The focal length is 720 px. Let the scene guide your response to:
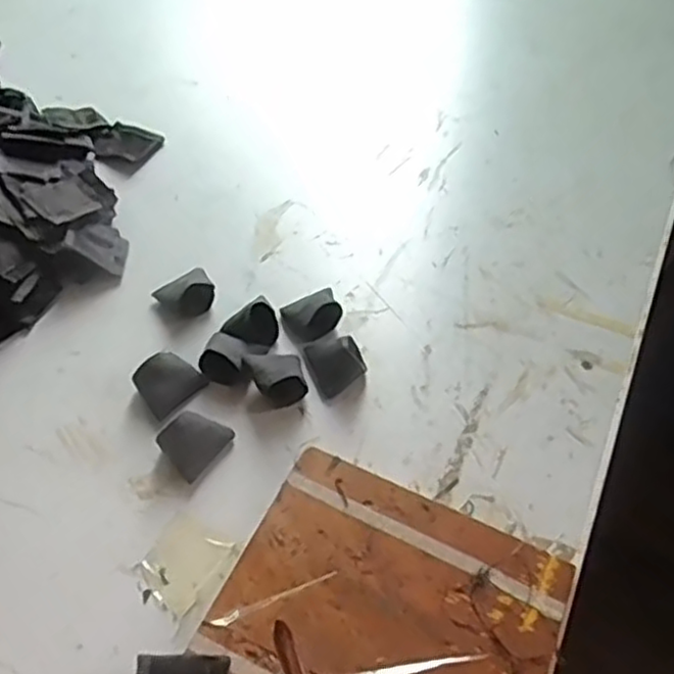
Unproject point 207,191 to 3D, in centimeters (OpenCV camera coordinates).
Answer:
(-11.2, -12.7, 62.3)

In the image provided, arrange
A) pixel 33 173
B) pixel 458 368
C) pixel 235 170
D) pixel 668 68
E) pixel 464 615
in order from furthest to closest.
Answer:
pixel 668 68, pixel 235 170, pixel 33 173, pixel 458 368, pixel 464 615

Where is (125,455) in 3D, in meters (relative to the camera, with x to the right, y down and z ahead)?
(-0.138, 0.078, 0.468)

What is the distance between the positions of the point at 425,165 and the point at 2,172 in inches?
13.78

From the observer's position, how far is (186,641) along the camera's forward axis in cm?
38.7

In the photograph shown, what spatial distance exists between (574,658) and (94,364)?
3.293 ft

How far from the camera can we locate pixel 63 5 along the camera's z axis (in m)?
0.798

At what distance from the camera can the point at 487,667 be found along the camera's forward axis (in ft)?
1.250

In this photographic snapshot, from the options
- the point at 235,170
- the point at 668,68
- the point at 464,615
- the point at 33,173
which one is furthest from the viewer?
the point at 668,68

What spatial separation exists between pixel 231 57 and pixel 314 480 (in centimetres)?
47.8

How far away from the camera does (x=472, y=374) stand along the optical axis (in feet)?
1.670

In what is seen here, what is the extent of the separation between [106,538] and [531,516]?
0.261m

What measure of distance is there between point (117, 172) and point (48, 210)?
8.8cm

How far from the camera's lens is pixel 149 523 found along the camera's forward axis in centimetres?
44.1

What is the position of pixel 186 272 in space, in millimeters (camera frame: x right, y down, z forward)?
(-119, -51, 565)

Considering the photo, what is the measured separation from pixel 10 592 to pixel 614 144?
1.979 feet

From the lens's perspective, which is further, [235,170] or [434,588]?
[235,170]

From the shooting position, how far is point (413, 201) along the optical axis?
0.612 m

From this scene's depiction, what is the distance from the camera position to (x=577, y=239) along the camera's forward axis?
0.591m

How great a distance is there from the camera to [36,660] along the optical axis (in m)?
0.392

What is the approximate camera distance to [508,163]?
2.090 ft

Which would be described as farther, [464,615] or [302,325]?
[302,325]

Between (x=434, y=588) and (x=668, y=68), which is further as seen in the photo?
(x=668, y=68)
